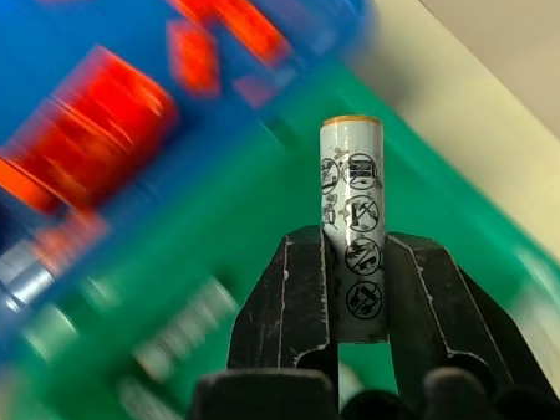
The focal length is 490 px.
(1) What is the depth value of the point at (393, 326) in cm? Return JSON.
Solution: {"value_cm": 9.0}
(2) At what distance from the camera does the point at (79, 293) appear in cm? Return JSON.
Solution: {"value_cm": 17.4}
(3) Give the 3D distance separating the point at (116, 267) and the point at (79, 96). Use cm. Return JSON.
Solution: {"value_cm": 8.5}
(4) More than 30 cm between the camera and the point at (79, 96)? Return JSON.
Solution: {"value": false}
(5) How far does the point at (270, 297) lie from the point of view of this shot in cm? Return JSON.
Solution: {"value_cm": 7.2}
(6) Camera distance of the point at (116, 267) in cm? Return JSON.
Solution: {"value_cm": 17.6}
